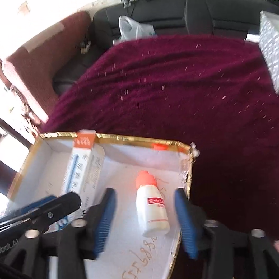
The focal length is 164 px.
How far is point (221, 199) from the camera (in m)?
0.154
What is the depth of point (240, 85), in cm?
22.9
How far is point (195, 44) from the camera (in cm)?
33.8
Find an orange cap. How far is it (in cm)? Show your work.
Pixel: (146, 179)
Edge pixels: (135, 179), (155, 178)
Apparent size = √((155 − 135)² + (179 − 178)²) = 20 px
Physical size ≈ 2.0 cm
Distance = focal length × physical size ÷ apparent size = 164 × 2.0 ÷ 20 = 16.4 cm
